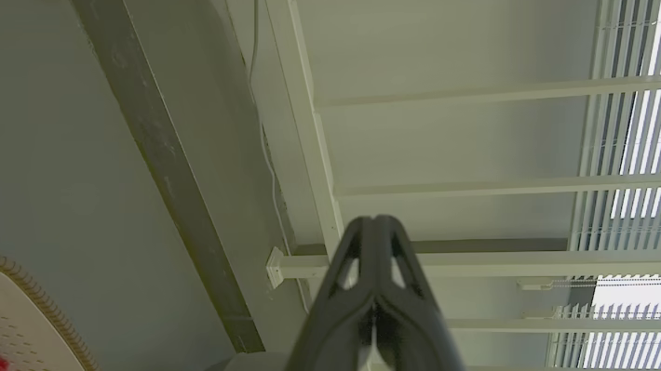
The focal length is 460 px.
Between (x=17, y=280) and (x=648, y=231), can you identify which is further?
(x=648, y=231)

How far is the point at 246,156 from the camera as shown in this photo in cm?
95.0

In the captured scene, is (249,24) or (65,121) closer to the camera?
(65,121)

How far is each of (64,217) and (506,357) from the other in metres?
1.083

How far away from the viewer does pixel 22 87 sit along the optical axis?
0.537 metres

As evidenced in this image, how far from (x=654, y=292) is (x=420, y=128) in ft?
2.212

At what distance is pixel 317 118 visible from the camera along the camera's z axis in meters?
0.822

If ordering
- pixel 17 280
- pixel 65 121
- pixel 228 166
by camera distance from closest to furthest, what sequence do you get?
pixel 17 280, pixel 65 121, pixel 228 166

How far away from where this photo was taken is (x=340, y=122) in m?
1.074

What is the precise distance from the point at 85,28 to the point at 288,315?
75.8cm

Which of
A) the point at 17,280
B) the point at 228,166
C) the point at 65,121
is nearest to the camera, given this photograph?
the point at 17,280

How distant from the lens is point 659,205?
2.850 ft

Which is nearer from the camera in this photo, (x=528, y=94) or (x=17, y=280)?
(x=17, y=280)

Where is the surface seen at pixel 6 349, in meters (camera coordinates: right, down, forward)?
(-0.307, 0.156, 0.431)

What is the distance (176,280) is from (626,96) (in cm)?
85.4

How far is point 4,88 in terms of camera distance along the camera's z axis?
51.3 centimetres

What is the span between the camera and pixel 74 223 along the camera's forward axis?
594 millimetres

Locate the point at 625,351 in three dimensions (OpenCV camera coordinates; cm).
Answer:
(72.6, 40.9, 105.2)

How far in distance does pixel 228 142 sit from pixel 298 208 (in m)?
0.337

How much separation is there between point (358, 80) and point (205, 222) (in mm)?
463

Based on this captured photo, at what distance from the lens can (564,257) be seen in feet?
3.023

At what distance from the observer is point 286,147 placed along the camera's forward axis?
3.622 ft

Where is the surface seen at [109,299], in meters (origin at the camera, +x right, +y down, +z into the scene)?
(-0.310, 0.161, 0.643)
